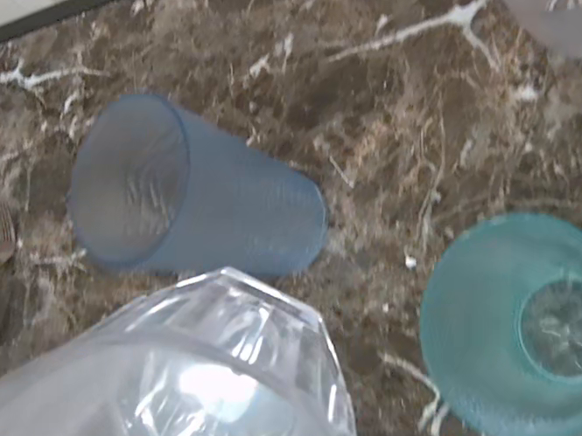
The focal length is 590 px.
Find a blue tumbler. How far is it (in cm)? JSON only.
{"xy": [181, 199], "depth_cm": 27.2}
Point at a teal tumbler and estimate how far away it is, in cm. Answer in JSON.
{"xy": [525, 316], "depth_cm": 32.7}
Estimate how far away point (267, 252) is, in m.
0.35
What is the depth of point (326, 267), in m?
0.39
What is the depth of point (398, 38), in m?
0.39
